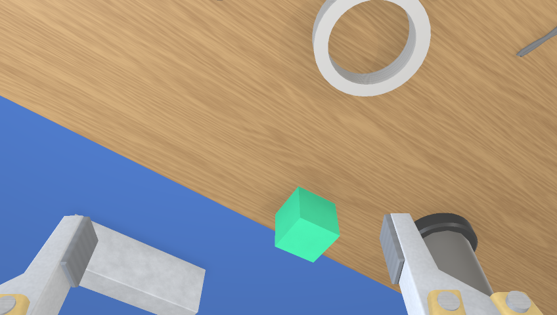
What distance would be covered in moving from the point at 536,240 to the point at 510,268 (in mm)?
57

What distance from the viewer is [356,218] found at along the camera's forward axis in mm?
519

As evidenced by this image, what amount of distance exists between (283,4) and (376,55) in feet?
0.327

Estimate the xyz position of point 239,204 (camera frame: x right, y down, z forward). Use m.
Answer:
(-0.047, 0.057, 0.506)

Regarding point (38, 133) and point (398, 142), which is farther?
point (38, 133)

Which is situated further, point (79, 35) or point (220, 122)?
point (220, 122)

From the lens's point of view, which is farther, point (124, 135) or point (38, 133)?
point (38, 133)

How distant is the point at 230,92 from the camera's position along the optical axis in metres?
0.420

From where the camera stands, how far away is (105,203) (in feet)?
5.788

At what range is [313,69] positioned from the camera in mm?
405

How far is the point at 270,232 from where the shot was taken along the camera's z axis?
6.106 feet

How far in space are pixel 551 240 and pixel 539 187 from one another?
0.100 m

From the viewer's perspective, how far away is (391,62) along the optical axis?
15.74 inches

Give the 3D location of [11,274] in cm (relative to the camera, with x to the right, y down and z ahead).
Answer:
(-129.4, 56.8, 203.8)

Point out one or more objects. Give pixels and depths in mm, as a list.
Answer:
- cube (306,225): 454 mm

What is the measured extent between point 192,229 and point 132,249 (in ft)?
0.906

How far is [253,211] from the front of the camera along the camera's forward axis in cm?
51.3

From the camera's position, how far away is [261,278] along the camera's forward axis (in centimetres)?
204.5
